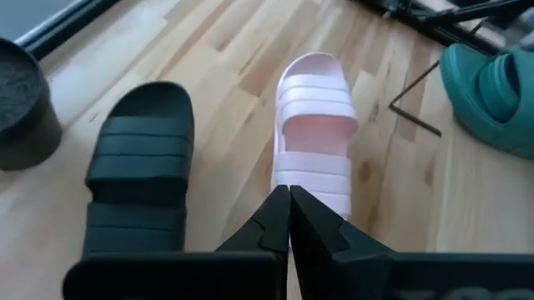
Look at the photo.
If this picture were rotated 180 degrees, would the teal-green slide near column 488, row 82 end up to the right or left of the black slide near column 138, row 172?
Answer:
left
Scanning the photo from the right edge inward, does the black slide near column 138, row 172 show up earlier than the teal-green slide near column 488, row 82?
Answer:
no
